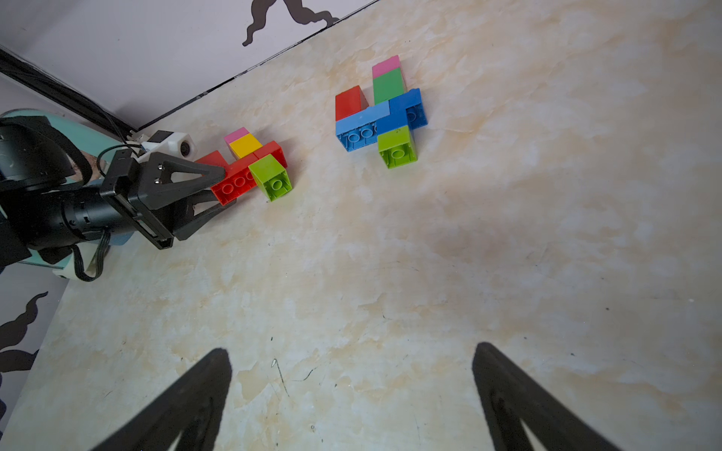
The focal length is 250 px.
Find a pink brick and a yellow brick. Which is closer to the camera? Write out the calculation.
Pink brick: pixel (392, 63), depth ≈ 28.6 cm
Yellow brick: pixel (246, 144), depth ≈ 34.1 cm
Compare the depths: 28.6 < 34.1
Closer: pink brick
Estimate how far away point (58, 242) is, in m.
0.269
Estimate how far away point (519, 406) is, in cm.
7.2
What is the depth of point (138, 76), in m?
0.570
